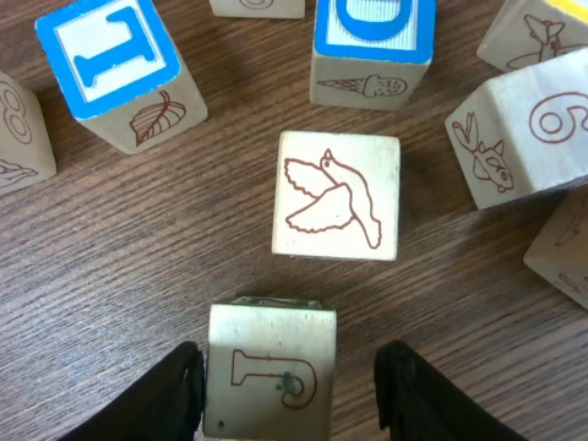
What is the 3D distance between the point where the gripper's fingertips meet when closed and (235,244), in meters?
0.043

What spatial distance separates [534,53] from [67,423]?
0.177 m

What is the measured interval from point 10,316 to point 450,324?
0.450 ft

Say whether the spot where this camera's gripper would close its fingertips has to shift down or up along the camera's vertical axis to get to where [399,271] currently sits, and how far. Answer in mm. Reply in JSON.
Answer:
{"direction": "up", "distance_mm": 18}

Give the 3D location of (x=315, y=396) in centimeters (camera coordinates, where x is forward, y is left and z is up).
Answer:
(8.8, -0.5, -3.9)

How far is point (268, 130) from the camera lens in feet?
0.419

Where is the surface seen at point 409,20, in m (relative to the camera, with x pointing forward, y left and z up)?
(0.098, -0.029, 0.050)

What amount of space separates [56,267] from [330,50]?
0.105 metres

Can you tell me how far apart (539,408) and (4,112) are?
177 mm

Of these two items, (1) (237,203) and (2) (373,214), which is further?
(1) (237,203)

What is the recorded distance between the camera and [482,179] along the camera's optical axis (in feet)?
0.374

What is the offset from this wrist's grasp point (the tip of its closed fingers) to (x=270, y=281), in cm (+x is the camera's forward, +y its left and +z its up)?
(2.8, 0.7, 1.5)

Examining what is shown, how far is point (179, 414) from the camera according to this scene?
0.256 feet

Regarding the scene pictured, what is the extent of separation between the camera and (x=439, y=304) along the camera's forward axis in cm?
12.3

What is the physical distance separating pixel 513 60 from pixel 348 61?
58 mm

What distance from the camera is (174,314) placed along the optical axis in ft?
0.407

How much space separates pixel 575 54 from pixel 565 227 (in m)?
0.045

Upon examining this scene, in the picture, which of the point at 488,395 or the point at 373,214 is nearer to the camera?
the point at 373,214

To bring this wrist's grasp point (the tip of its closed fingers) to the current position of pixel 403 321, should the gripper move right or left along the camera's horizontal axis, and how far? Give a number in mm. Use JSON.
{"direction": "right", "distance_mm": 34}

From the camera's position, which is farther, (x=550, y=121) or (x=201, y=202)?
(x=201, y=202)

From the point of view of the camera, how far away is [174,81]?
0.099 metres

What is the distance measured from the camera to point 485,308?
12.2cm

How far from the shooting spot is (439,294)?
123 mm

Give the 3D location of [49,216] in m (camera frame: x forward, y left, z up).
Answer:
(0.127, 0.078, 0.001)

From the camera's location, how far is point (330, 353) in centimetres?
9.0
